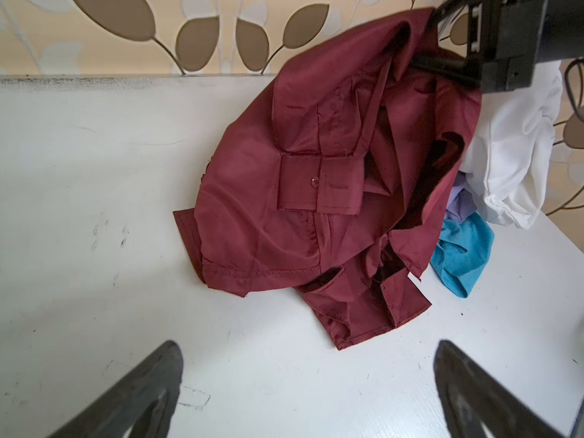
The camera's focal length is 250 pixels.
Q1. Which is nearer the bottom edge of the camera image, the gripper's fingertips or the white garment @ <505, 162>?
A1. The gripper's fingertips.

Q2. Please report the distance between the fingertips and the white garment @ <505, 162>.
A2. Approximately 0.362 m.

